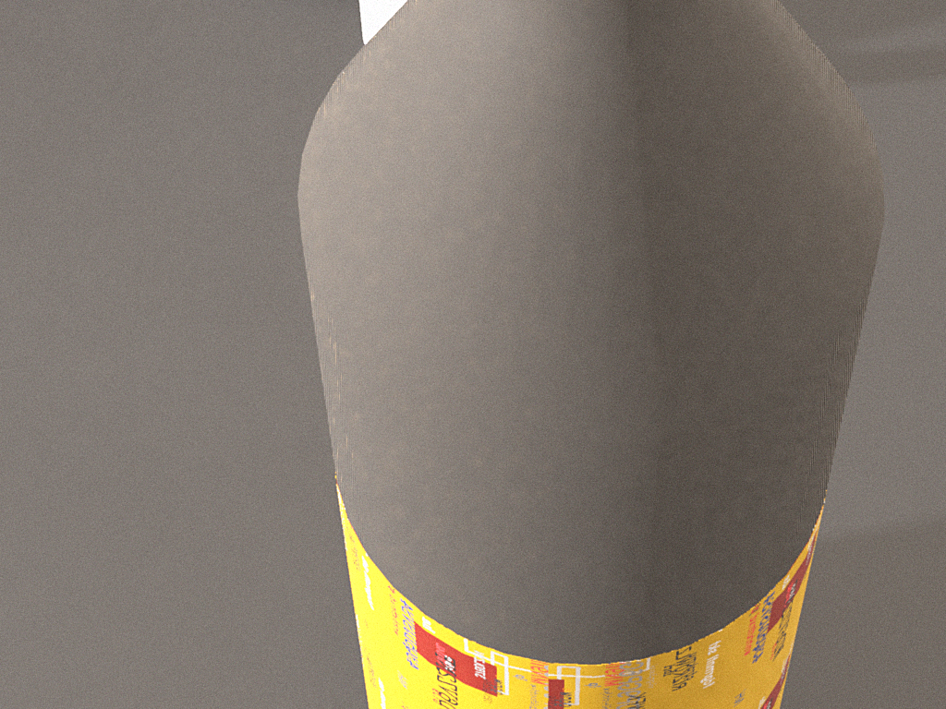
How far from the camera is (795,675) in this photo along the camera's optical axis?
1.900 feet

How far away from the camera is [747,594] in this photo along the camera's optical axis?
412mm

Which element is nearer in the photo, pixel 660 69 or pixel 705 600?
pixel 660 69

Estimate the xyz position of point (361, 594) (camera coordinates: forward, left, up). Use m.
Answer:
(0.451, 0.020, -0.044)

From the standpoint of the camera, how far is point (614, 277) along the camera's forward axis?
0.334 metres

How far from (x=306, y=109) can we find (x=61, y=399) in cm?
10.8

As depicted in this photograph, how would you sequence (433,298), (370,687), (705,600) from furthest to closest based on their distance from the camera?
1. (370,687)
2. (705,600)
3. (433,298)

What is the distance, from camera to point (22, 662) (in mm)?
585

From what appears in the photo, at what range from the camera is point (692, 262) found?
0.335 m

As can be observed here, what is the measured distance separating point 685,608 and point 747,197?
0.300ft

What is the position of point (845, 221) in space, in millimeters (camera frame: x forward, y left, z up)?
(354, -54, 19)

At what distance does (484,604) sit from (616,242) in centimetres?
9.2

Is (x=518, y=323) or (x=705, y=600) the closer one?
(x=518, y=323)

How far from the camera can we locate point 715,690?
1.441 ft

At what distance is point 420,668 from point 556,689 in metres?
0.031

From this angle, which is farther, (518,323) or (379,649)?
(379,649)

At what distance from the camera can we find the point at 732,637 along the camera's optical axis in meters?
0.423

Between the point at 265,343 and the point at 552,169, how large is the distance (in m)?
0.311

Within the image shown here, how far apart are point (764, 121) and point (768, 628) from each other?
0.130 meters

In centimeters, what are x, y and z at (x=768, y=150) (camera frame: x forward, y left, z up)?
(33.6, -4.0, 2.8)

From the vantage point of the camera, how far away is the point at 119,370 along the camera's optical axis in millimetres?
626

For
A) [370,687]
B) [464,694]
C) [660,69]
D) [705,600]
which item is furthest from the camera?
[370,687]

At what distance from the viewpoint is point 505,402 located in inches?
13.62
